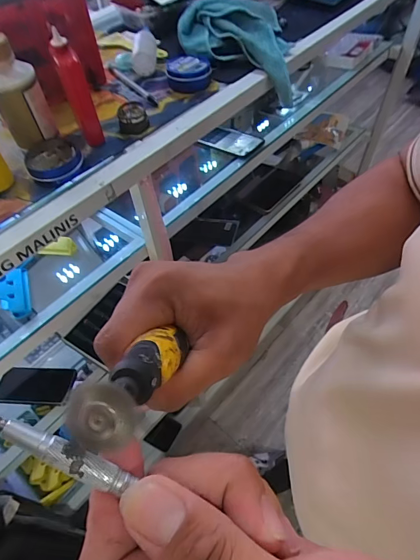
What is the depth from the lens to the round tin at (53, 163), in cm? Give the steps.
Edges: (24, 160), (83, 160)
Physical size across the view ≈ 6.9 cm
Size in pixels = 83 − 24 = 59 px
Focal length ≈ 370 px
Distance from the camera = focal length × physical size ÷ size in pixels = 370 × 6.9 ÷ 59 = 43.3 cm
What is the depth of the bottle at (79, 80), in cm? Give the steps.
Edges: (52, 25), (98, 146)
Physical size across the view ≈ 14.7 cm
Size in pixels = √((98 − 52)² + (146 − 25)²) = 129 px
Distance from the camera = focal length × physical size ÷ size in pixels = 370 × 14.7 ÷ 129 = 42.2 cm
